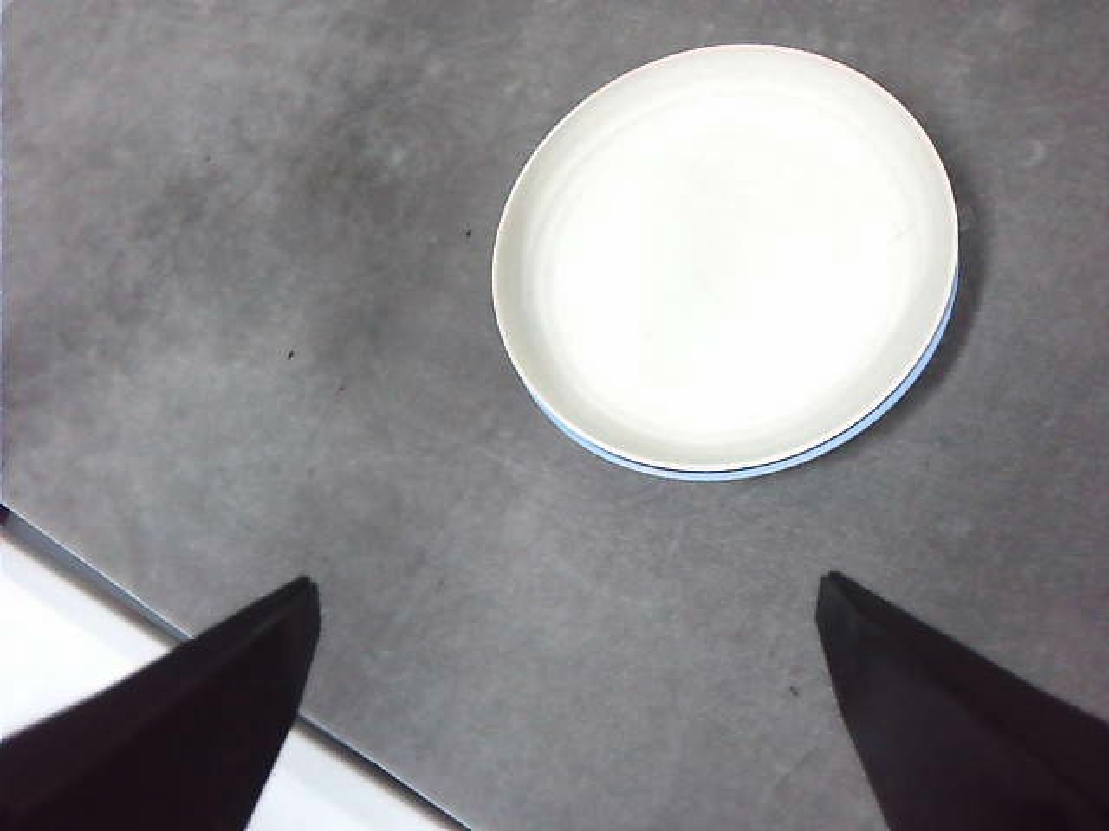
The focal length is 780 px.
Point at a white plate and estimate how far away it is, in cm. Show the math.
Position in the image: (728, 251)
Edge pixels: (492, 263), (957, 263)
Span in pixels = 957 - 492 = 465 px
Physical span ≈ 21.0 cm
Distance from the camera = focal length × physical span / span in pixels = 780 × 21.0 / 465 = 35.2 cm
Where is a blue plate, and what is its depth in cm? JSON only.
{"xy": [747, 471], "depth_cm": 32.4}
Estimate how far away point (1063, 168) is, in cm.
34.7
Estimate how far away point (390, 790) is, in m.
0.340
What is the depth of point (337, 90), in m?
0.506
